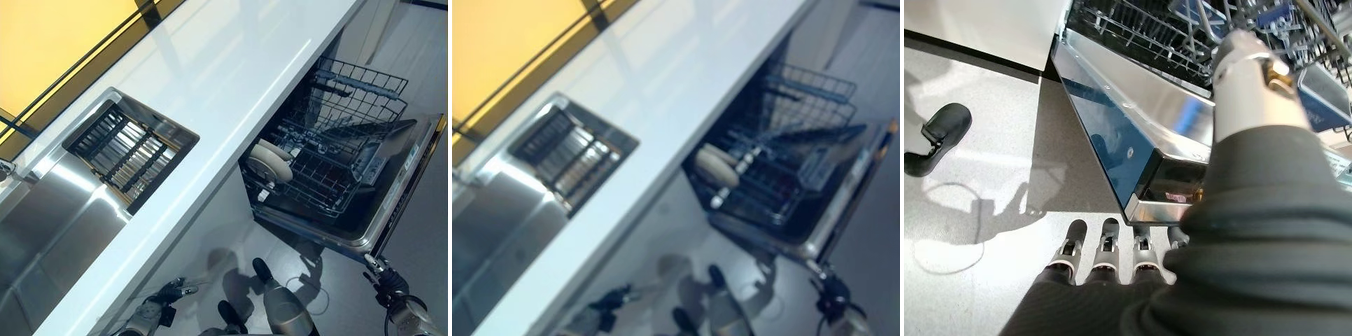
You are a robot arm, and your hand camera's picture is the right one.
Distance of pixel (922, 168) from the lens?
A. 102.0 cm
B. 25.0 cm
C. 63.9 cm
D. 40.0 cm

D. 40.0 cm

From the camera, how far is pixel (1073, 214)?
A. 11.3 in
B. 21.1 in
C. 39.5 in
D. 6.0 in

B. 21.1 in

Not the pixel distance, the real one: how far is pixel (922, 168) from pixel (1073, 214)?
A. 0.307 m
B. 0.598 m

A. 0.307 m

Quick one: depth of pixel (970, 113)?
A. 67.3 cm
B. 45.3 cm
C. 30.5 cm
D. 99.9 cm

B. 45.3 cm

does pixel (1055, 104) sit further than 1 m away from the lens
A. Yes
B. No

B. No

